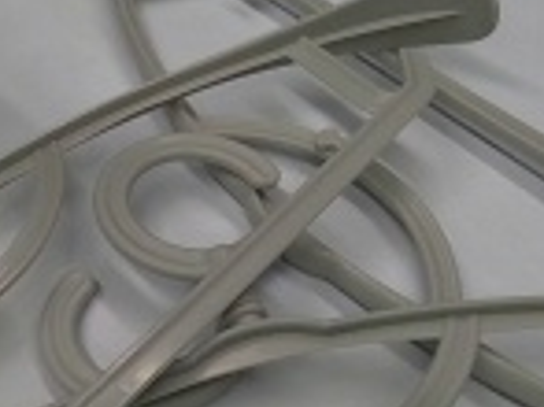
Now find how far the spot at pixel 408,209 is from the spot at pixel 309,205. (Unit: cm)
About 4.3 centimetres.

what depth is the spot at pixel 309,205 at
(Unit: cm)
26.6 centimetres, roughly.

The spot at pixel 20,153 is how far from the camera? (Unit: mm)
Roughly 286 millimetres from the viewpoint.

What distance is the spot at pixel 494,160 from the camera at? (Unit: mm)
Estimated at 318 millimetres.

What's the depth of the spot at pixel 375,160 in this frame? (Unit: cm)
I'd estimate 30.3 centimetres.

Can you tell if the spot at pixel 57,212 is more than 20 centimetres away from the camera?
yep

